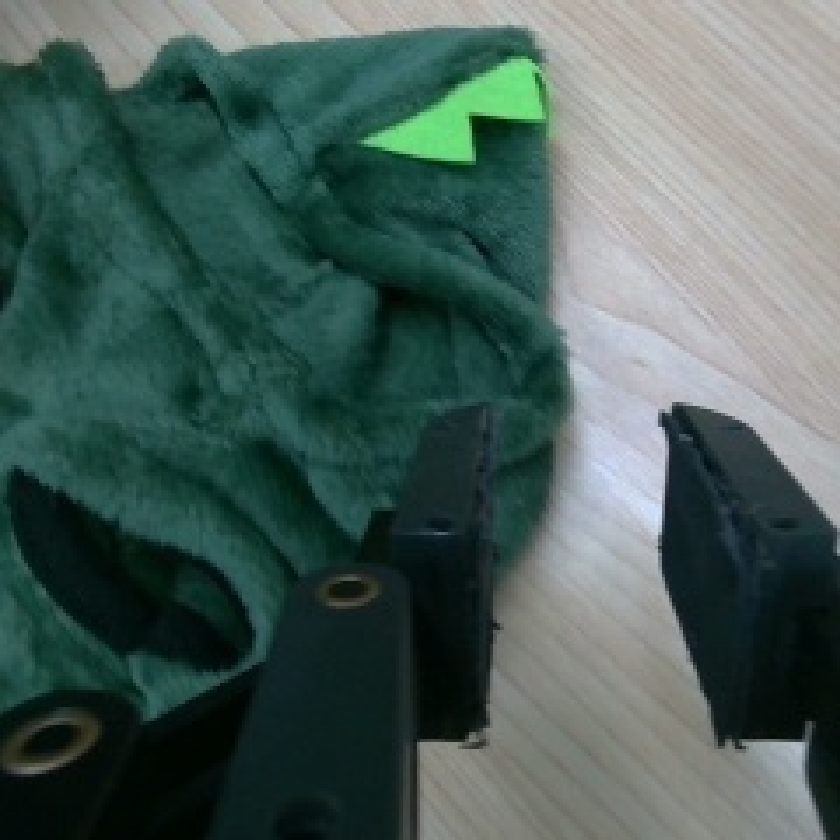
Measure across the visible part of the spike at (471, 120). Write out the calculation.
Real span ≈ 3.4 cm
Opposite edges: (406, 156), (541, 82)
Apparent span = √((541 - 406)² + (156 - 82)²) = 154 px
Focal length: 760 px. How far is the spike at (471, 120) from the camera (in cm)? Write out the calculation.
Depth = focal length · real span / apparent span = 760 · 3.4 / 154 = 16.8 cm
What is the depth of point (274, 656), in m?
0.061
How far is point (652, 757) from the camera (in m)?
0.138
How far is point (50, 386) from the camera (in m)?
0.149
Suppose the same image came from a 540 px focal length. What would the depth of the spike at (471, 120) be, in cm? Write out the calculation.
Depth = focal length · real span / apparent span = 540 · 3.4 / 154 = 11.9 cm
